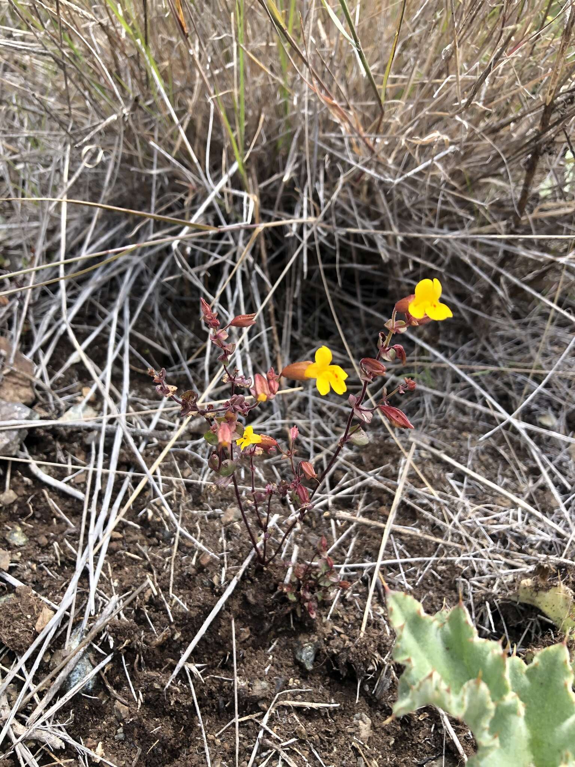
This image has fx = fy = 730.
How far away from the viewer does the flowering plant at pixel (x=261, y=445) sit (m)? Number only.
0.197

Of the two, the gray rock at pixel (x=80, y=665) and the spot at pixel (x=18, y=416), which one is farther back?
spot at pixel (x=18, y=416)

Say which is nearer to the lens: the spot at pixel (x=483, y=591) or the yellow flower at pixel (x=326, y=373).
yellow flower at pixel (x=326, y=373)

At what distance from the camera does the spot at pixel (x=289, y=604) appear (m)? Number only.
0.215

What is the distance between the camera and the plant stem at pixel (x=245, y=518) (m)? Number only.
0.210

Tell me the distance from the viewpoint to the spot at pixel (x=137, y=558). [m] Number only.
0.225

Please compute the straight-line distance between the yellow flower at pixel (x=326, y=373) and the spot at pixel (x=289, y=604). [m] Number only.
0.074

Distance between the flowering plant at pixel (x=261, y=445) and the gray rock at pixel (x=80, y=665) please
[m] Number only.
0.080

